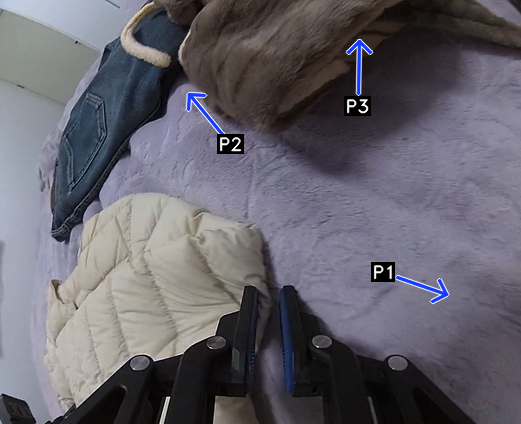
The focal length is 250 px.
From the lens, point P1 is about 0.07 metres away.
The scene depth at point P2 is 0.22 metres.
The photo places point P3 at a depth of 0.12 metres.
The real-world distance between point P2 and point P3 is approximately 0.17 metres.
